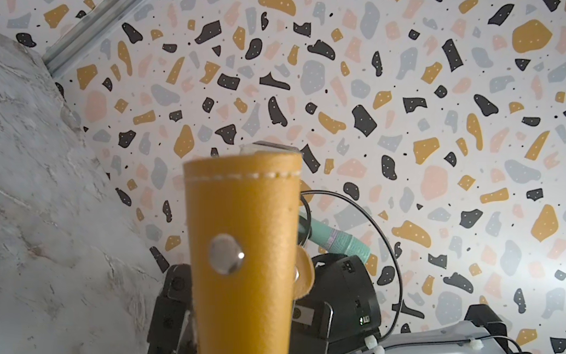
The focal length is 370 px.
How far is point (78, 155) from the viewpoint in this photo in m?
0.631

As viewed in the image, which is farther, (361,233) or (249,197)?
(361,233)

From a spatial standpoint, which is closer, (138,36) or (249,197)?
(249,197)

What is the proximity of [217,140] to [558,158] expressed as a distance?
63.6 centimetres

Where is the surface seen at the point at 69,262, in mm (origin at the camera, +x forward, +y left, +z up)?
(455, 286, -107)

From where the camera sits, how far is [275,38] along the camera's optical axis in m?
0.758

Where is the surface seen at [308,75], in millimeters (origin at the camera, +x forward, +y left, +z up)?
(757, -43, 175)

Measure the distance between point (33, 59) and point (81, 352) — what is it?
1.770 ft

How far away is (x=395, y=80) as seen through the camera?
29.88 inches

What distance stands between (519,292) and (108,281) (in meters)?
0.733

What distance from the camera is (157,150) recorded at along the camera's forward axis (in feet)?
2.510

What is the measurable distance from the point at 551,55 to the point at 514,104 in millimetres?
99

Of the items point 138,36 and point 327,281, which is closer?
point 327,281

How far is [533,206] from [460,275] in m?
0.175

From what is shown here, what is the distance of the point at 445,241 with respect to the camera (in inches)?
29.17

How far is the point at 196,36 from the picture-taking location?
761 millimetres

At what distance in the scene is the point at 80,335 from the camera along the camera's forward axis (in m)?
0.403

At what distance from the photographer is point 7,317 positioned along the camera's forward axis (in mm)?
328

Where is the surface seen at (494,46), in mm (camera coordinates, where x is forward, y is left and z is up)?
(763, -378, 214)

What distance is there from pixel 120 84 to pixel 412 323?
2.444 ft

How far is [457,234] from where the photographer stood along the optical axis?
0.741m

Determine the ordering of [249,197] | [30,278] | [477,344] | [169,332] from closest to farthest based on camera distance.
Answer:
[249,197] → [169,332] → [477,344] → [30,278]

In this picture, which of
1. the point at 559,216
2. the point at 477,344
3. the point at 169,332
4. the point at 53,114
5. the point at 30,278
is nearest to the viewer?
the point at 169,332
